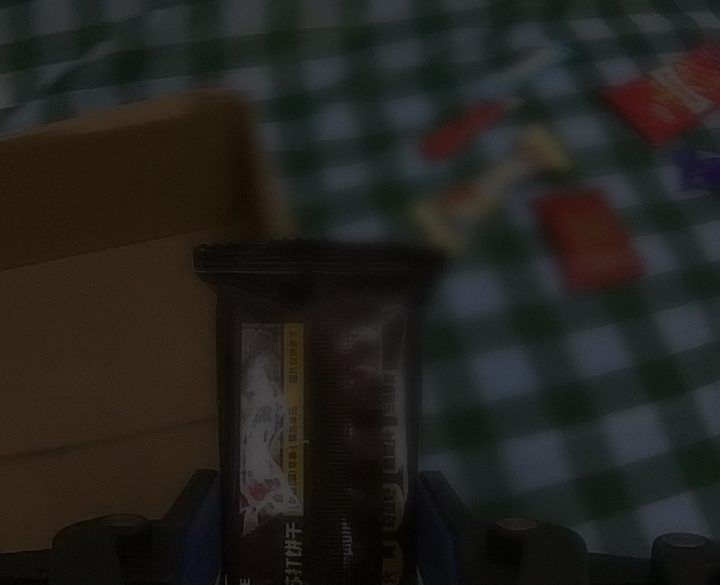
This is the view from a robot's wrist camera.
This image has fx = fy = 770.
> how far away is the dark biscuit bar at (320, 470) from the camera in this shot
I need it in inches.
Around 5.7 inches.
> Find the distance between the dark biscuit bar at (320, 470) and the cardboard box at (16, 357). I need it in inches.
Around 13.1 inches.
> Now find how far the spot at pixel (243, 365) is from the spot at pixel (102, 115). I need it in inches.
Around 11.4 inches.
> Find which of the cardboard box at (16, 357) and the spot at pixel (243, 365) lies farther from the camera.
The cardboard box at (16, 357).
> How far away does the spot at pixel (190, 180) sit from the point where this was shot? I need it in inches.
Around 17.1 inches.
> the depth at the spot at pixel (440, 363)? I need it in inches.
Around 17.4 inches.
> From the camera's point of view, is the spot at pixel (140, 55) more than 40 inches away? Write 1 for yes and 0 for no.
0
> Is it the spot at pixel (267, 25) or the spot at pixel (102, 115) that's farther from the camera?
The spot at pixel (267, 25).
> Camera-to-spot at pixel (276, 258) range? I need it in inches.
Around 6.2 inches.
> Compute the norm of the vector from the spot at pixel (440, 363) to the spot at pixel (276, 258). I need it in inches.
Around 11.6 inches.
